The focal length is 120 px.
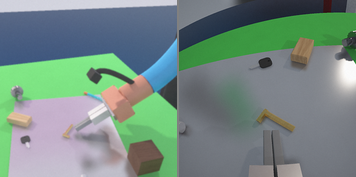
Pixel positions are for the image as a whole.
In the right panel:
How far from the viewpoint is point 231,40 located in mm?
294

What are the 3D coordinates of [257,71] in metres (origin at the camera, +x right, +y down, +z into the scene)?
(-0.017, -0.029, 0.207)

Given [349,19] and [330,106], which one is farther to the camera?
[349,19]

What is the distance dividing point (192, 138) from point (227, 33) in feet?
0.985

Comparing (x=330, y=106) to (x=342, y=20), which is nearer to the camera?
(x=330, y=106)

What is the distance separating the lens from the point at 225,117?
0.166 m

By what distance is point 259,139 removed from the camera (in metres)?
0.141

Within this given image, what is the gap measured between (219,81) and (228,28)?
8.318 ft

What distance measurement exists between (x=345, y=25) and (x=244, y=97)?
336mm

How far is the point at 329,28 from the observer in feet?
0.870

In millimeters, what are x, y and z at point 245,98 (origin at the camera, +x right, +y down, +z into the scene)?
(-33, 15, 179)

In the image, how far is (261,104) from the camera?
16.9cm

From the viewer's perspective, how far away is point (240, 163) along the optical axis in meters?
0.126

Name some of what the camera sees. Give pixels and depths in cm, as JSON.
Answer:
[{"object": "bolt", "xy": [353, 40], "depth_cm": 18.6}, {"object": "block", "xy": [302, 50], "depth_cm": 19.7}, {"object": "hex key", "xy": [275, 119], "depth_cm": 14.6}]

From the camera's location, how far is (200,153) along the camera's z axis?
5.35 inches

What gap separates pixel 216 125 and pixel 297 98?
122 mm

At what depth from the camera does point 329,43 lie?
230 mm
